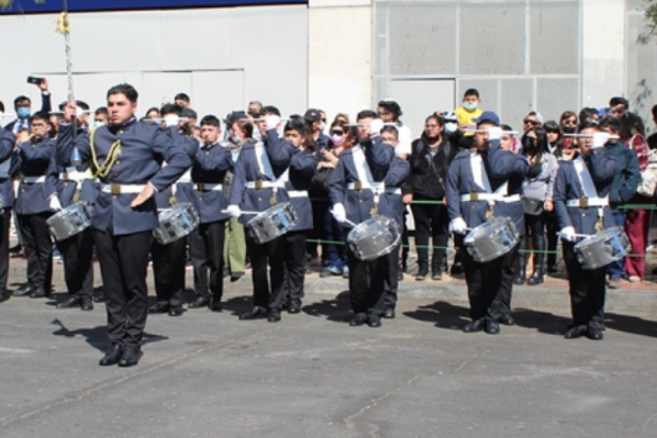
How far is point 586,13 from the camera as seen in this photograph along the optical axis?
68.1 ft

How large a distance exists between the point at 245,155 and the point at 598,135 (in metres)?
3.23

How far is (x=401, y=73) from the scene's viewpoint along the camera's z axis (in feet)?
71.2

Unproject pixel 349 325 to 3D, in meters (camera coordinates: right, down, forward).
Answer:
(0.19, 0.94, 12.49)

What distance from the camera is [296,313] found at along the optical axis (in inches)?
520

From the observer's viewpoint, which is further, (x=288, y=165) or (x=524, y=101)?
(x=524, y=101)

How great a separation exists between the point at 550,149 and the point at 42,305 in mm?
5774

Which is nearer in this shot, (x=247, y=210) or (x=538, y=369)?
(x=538, y=369)

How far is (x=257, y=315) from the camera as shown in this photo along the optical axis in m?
12.8

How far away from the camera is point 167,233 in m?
12.1

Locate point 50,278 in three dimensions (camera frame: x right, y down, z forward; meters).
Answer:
(-2.83, 0.61, 14.23)

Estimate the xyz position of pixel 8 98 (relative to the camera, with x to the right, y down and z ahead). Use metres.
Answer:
(-5.44, -2.05, 23.74)

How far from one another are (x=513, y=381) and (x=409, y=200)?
4.86 meters

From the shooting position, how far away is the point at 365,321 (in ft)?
41.3

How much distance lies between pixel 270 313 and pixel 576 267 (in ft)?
9.00

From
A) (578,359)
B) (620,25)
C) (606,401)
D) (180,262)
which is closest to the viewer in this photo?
(606,401)

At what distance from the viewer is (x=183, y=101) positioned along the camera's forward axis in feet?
56.7

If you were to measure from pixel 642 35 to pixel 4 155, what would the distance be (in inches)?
403

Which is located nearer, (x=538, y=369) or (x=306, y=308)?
(x=538, y=369)

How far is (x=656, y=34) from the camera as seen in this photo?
65.2 ft

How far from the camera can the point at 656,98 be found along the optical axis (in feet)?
67.6

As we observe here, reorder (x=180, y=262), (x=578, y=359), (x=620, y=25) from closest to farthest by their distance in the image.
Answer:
1. (x=578, y=359)
2. (x=180, y=262)
3. (x=620, y=25)

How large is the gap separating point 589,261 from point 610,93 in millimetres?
9499
